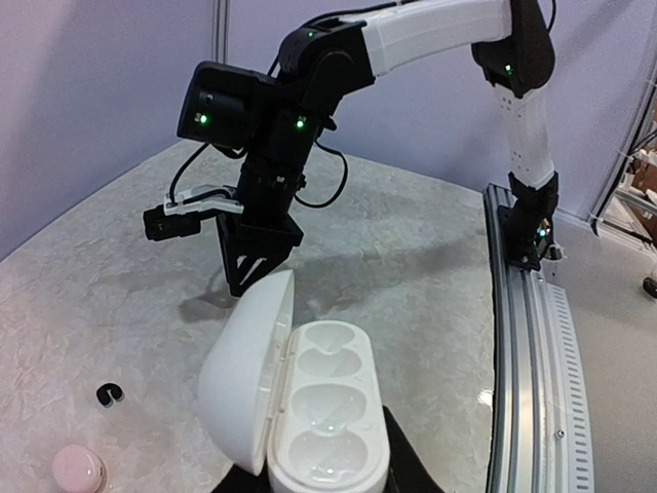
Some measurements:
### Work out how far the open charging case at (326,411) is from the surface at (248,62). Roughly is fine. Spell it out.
ninety-two centimetres

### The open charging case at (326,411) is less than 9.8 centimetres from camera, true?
yes

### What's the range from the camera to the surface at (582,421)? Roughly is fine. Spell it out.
thirty centimetres

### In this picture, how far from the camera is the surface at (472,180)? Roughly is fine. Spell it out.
seventy-eight centimetres

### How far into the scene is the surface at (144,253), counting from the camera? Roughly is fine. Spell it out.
forty-five centimetres

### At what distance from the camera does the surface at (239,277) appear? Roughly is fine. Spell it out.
thirty-five centimetres

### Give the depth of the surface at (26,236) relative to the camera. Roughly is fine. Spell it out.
forty-four centimetres

